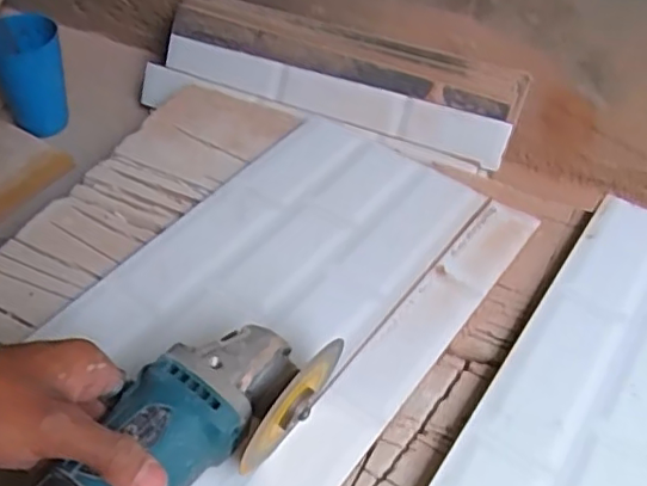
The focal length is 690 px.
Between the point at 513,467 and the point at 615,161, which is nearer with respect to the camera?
the point at 513,467

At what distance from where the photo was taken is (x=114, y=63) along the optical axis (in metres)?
0.911

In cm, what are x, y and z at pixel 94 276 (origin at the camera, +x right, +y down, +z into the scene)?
(-18.7, 2.7, 55.5)

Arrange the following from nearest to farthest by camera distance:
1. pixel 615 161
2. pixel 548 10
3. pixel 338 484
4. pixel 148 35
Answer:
pixel 338 484, pixel 548 10, pixel 615 161, pixel 148 35

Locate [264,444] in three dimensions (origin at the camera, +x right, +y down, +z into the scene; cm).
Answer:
(-3.7, 12.4, 42.1)

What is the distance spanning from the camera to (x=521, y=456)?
1.484ft

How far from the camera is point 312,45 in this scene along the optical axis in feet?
2.427

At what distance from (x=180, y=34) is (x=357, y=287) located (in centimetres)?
40.2

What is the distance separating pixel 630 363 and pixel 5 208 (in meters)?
0.575

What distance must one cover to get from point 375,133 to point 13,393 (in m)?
0.468

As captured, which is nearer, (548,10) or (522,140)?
(548,10)

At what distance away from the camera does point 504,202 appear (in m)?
0.630

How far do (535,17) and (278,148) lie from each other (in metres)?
0.270

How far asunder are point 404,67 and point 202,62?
0.225 m

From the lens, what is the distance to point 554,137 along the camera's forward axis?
733mm

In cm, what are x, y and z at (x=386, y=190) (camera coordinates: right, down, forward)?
(5.6, -4.7, 62.8)

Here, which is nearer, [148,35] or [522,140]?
[522,140]

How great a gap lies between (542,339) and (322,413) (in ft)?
0.573

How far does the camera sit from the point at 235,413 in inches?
15.18

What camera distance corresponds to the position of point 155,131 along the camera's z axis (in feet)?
2.247

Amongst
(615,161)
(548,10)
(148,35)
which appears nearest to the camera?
(548,10)

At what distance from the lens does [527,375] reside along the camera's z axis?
496 mm

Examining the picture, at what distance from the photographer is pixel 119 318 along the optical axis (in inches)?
20.81
